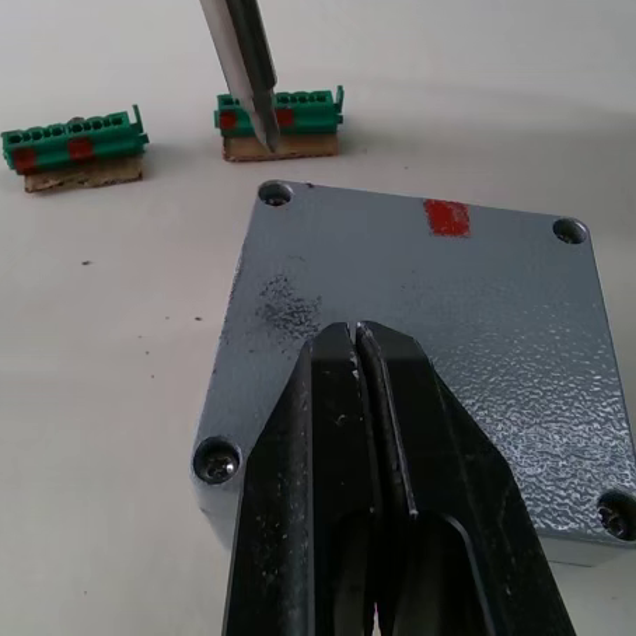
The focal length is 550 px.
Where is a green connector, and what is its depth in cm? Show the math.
Position in the image: (55, 146)
Opposite edges: (5, 156), (142, 128)
Apparent span = √((142 - 5)² + (156 - 128)²) = 140 px
Physical span ≈ 4.8 cm
Depth = focal length · physical span / apparent span = 550 · 4.8 / 140 = 18.9 cm
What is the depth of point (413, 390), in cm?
7.5
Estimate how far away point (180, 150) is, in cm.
21.7
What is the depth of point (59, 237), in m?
0.189
